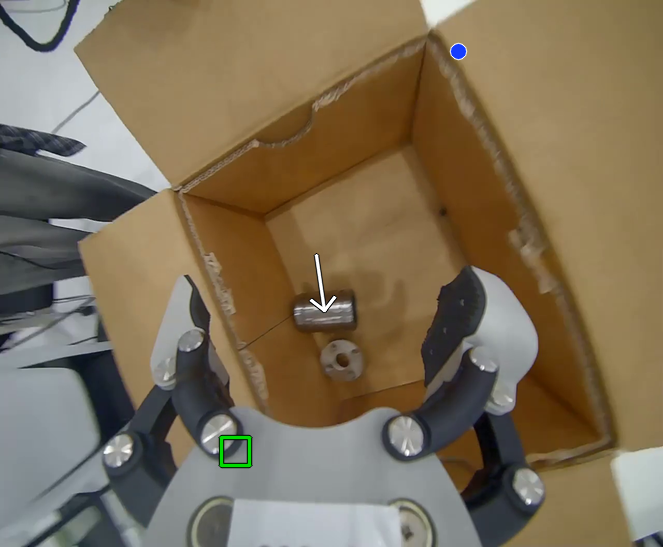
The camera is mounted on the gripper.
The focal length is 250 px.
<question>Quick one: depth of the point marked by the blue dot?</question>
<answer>The picture puts the point marked by the blue dot at a depth of 14.1 cm.</answer>
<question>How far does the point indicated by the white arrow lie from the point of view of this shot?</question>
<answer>The distance from the camera to the point indicated by the white arrow is 29.8 cm.</answer>
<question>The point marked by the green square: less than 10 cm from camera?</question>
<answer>Yes.</answer>
